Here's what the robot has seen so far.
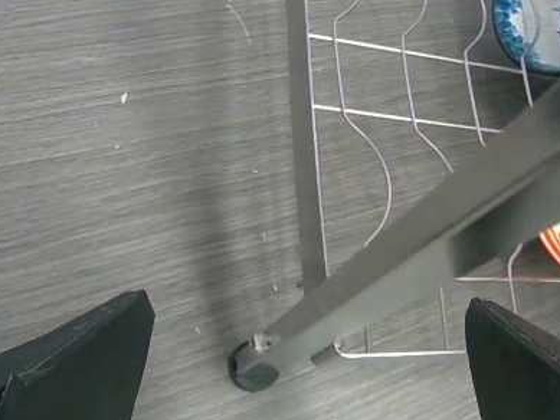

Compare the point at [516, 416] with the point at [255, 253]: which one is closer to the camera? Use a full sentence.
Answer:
Comparing the point at [516, 416] with the point at [255, 253], the nearer to the camera is the point at [516, 416].
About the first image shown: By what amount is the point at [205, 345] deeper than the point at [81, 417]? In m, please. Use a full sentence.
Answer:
Subtracting the depth of the point at [81, 417] from that of the point at [205, 345] gives 0.152m.
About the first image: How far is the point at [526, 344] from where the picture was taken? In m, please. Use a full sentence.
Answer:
Seen from the camera, the point at [526, 344] lies at a depth of 0.105m.
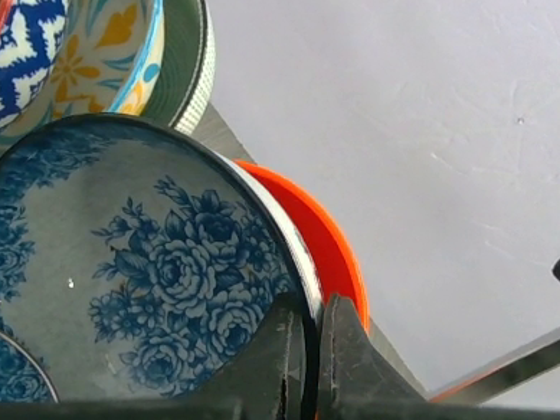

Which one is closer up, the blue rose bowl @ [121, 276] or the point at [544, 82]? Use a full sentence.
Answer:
The nearer to the camera, of the blue rose bowl @ [121, 276] and the point at [544, 82], is the blue rose bowl @ [121, 276].
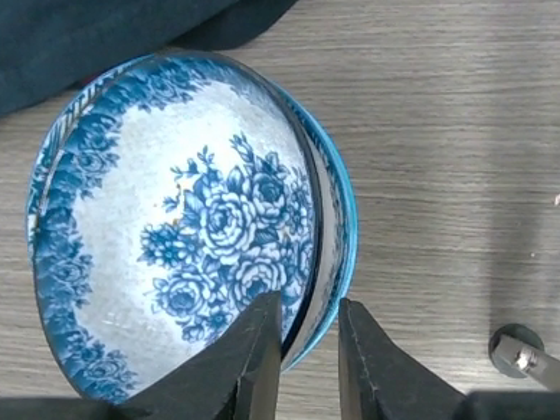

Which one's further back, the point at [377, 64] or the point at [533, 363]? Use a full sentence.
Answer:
Between the point at [377, 64] and the point at [533, 363], the one lying at greater depth is the point at [377, 64].
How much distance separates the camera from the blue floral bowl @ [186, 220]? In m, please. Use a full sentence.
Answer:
The distance from the camera to the blue floral bowl @ [186, 220] is 0.227m.
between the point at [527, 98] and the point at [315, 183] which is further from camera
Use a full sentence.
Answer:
Between the point at [527, 98] and the point at [315, 183], the greater distance from the camera belongs to the point at [527, 98].
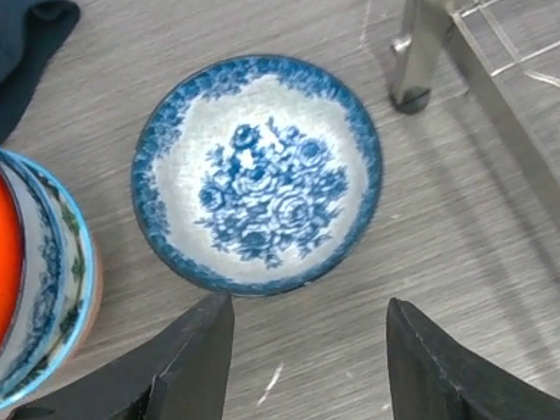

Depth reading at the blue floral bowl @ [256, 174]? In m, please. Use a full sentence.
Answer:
The camera sees the blue floral bowl @ [256, 174] at a depth of 0.313m.
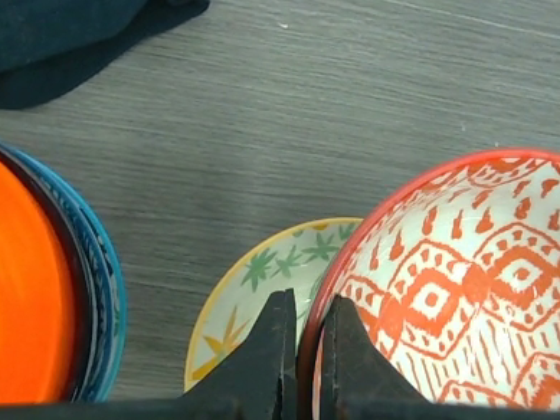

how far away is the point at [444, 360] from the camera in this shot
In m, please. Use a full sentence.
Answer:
Relative to the camera, the point at [444, 360] sits at a depth of 0.180m.
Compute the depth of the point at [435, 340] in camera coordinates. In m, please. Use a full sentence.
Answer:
The point at [435, 340] lies at roughly 0.180m from the camera.
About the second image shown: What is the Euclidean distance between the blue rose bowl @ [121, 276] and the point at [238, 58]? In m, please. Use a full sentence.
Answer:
Going straight from the blue rose bowl @ [121, 276] to the point at [238, 58] covers 0.412m.
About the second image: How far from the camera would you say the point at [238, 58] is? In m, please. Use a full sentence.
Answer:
The camera's distance to the point at [238, 58] comes out to 0.559m.
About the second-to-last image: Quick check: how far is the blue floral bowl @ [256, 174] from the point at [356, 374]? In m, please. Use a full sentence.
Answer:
As the crow flies, the blue floral bowl @ [256, 174] to the point at [356, 374] is 0.120m.
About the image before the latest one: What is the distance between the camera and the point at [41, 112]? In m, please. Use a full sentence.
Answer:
The z-distance from the camera to the point at [41, 112] is 0.357m.
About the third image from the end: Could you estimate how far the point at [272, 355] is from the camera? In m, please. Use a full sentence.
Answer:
The estimated depth of the point at [272, 355] from the camera is 0.129m.
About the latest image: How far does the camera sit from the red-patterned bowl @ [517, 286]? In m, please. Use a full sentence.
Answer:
The red-patterned bowl @ [517, 286] has a depth from the camera of 0.178m.
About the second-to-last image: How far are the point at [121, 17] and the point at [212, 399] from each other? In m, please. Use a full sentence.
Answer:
The estimated distance from the point at [212, 399] to the point at [121, 17] is 0.305m.
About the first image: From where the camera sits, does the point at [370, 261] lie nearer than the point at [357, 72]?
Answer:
yes
